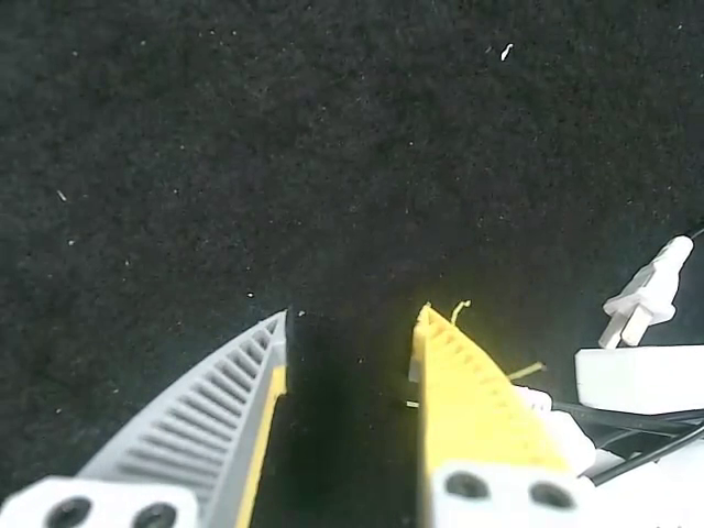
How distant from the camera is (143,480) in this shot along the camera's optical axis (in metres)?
0.08

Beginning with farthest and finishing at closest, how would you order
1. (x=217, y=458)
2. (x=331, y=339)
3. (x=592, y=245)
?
(x=592, y=245) → (x=331, y=339) → (x=217, y=458)

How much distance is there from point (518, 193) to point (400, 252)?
49mm

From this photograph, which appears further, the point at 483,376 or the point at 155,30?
the point at 155,30

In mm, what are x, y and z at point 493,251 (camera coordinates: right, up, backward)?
(54, 2, -174)

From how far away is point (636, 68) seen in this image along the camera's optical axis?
0.623 feet

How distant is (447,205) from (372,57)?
54 millimetres

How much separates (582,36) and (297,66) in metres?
0.11

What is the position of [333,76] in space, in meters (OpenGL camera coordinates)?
(-0.002, 0.056, -0.157)

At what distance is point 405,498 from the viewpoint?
0.17m

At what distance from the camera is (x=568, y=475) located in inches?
3.00

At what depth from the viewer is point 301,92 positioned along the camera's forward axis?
0.15 meters

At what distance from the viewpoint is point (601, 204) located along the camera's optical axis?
186mm

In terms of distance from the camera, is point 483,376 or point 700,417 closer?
point 483,376

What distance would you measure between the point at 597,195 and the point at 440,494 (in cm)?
15.0

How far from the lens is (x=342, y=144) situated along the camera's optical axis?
0.16m

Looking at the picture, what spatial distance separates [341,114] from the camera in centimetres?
15.8

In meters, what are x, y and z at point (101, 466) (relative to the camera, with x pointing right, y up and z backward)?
(-0.038, -0.033, -0.080)

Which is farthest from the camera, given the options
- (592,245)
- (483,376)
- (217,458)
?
(592,245)

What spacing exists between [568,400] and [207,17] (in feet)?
0.58

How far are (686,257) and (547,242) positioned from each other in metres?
0.05

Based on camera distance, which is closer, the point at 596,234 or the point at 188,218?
the point at 188,218

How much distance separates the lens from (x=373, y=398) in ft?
0.53
